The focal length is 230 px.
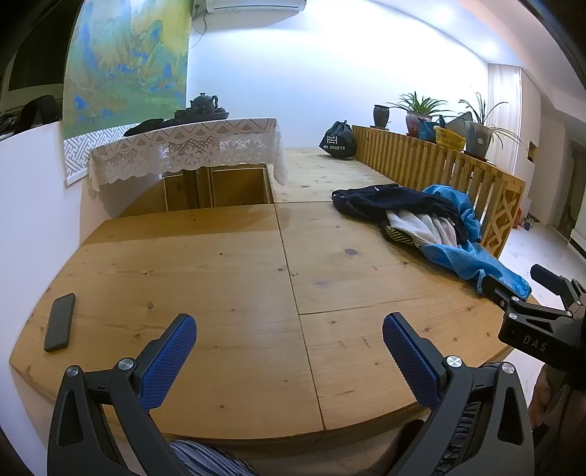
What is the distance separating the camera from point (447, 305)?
364mm

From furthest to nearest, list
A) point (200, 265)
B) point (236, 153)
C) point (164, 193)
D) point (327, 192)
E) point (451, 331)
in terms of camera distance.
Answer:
point (164, 193) → point (327, 192) → point (236, 153) → point (200, 265) → point (451, 331)

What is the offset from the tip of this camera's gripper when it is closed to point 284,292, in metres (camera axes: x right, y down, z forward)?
(-0.012, 0.048, 0.274)

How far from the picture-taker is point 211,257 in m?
0.484

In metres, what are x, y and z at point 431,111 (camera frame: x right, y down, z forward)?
(0.753, -0.733, 0.866)

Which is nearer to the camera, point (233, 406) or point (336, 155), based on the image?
point (233, 406)

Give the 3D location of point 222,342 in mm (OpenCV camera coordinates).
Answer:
(-103, 143, 306)

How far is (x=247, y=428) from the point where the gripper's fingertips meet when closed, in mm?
198

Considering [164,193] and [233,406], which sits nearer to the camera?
[233,406]

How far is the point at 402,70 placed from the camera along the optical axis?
150.8cm

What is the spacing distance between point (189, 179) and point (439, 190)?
1.056 meters

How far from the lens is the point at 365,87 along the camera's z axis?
1.615 m

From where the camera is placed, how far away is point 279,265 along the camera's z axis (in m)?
0.473

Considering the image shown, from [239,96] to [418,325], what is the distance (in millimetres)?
2003

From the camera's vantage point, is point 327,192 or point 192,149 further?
point 327,192

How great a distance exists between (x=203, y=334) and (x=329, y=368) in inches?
7.72

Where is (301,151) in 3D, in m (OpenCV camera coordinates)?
(0.088, -0.803, 1.756)

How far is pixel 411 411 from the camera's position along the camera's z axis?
0.704ft

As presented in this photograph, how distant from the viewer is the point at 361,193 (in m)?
0.755

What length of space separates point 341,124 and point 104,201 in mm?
1535

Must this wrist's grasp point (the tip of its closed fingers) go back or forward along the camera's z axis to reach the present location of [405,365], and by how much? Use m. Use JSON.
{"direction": "back", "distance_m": 0.053}

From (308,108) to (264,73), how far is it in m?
0.510

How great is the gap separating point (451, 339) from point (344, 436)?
0.245m

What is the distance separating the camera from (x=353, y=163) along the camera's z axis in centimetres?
144.8

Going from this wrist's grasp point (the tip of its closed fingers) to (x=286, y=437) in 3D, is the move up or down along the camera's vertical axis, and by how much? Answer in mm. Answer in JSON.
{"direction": "down", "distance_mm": 187}

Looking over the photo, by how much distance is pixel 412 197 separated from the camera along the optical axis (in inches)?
22.89

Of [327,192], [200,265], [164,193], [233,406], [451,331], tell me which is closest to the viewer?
[233,406]
